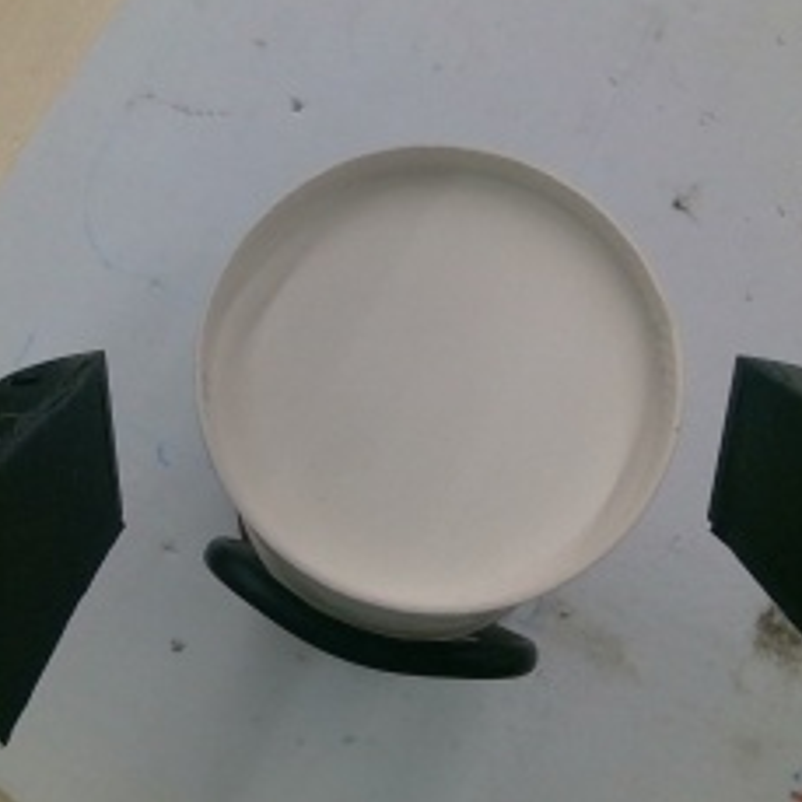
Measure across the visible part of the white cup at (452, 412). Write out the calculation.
True size ≈ 5.3 cm
Opposite edges: (330, 169), (542, 592)
Size in the image = √((542 - 330)² + (592 - 169)²) = 473 px
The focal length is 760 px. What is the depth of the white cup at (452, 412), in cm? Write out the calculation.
Distance from the camera = focal length × true size / size in the image = 760 × 5.3 / 473 = 8.5 cm
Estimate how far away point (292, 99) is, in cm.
30.7
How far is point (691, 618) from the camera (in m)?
0.26
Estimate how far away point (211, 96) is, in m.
0.31
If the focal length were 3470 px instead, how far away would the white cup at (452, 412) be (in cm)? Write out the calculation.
Distance from the camera = focal length × true size / size in the image = 3470 × 5.3 / 473 = 38.9 cm
